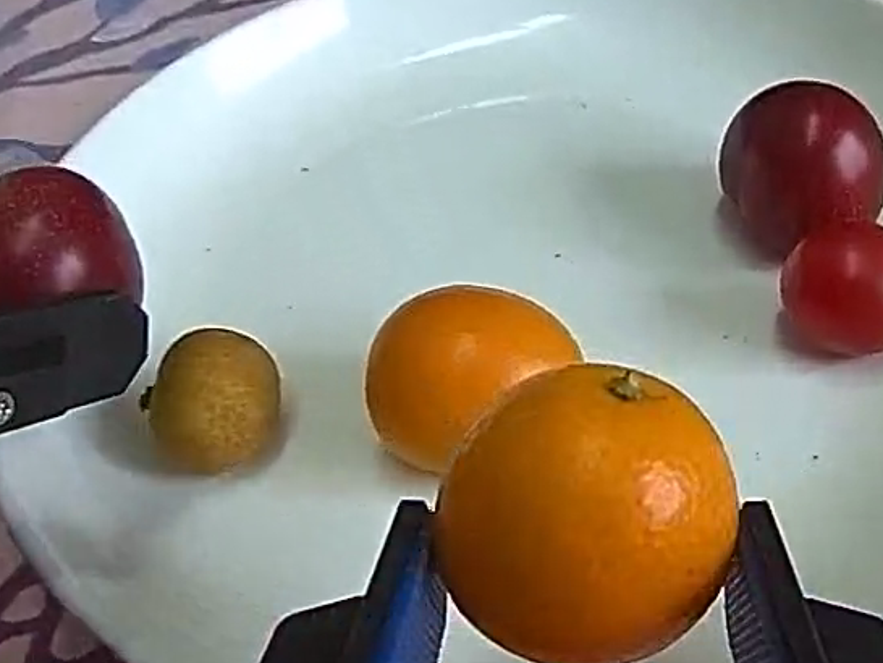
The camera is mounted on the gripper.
**What is the distance between the camera and the small brown fruit at (217, 400)? A rough figure will do.**
7 inches.

**Would the orange at (584, 508) make it through a 0.6 inches-wide passage?**
No.

**Compare the depth of the orange at (584, 508) and the white plate; which is closer to the camera?**
The orange.

